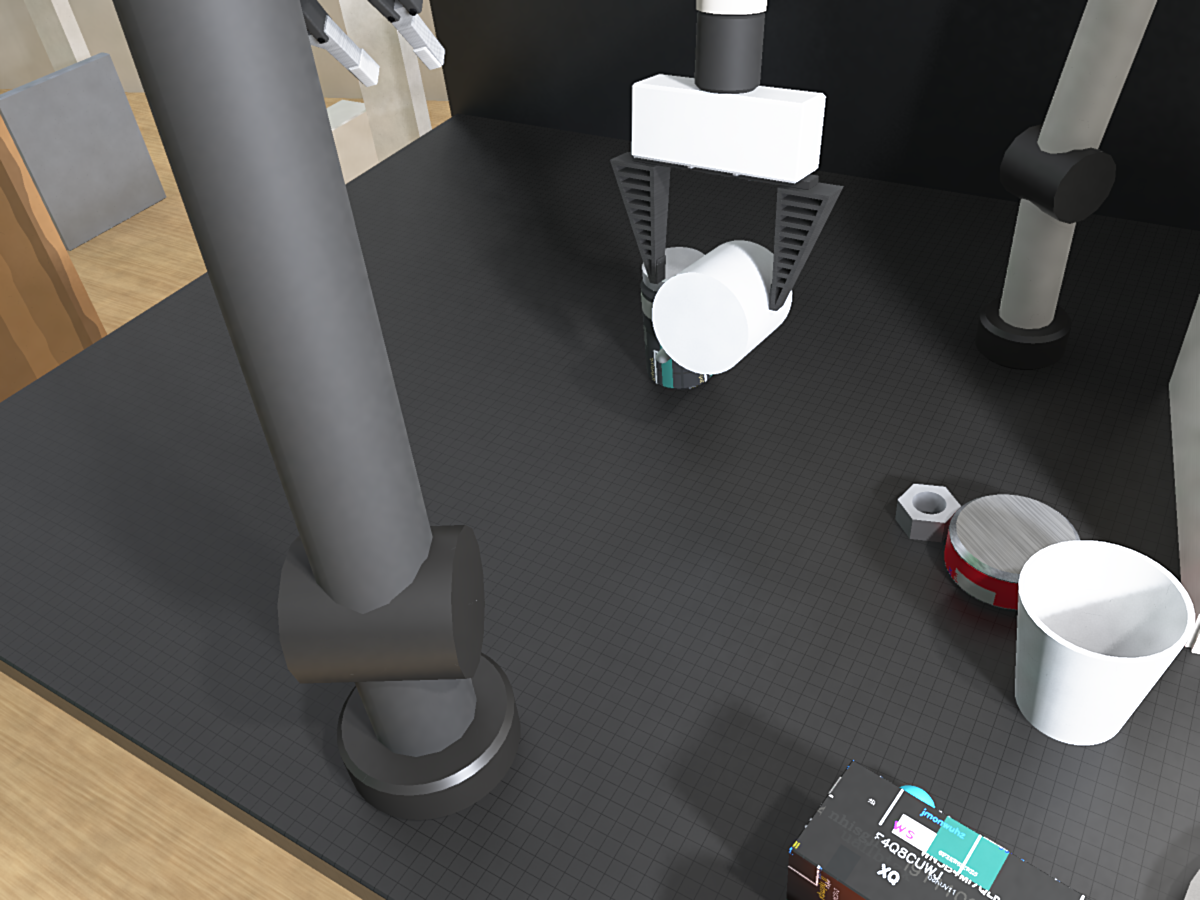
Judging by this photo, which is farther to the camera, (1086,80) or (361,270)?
(1086,80)

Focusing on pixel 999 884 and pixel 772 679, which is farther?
pixel 772 679

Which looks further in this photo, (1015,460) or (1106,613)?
(1015,460)

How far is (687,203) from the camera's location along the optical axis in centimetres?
117.6

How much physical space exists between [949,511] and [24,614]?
696 mm

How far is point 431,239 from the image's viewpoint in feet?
3.824

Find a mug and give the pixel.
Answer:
(717, 308)

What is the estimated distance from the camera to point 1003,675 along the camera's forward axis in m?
0.643

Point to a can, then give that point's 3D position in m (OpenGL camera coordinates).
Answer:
(1000, 544), at (0.271, -0.064, -0.682)

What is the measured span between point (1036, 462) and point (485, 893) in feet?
1.717

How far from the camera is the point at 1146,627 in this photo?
591mm

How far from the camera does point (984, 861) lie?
48.0cm

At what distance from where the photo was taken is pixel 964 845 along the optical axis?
0.487 metres

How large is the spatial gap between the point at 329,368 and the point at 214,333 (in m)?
0.685

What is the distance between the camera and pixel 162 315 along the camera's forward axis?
1.089 metres

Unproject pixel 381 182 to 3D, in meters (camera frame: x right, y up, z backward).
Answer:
(-0.282, 0.345, -1.297)

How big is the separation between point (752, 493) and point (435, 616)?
1.148 feet

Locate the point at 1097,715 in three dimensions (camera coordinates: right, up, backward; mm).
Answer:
(284, -151, -573)

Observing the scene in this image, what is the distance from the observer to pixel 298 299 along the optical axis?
1.351ft
